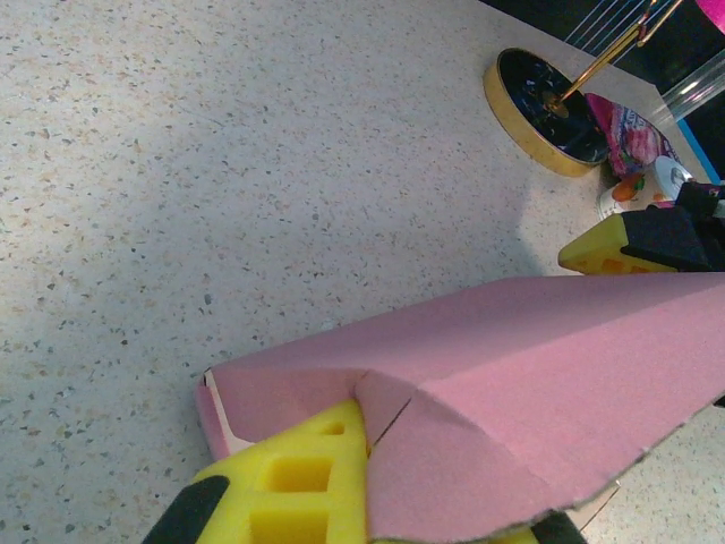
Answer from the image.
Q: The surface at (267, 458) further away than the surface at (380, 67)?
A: no
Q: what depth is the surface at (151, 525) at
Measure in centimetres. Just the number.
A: 16.6
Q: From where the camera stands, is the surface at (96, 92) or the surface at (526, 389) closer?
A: surface at (526, 389)
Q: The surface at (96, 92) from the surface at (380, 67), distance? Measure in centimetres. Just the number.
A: 22.2
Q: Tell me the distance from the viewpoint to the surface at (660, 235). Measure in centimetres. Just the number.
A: 21.8
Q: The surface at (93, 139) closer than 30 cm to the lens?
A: yes
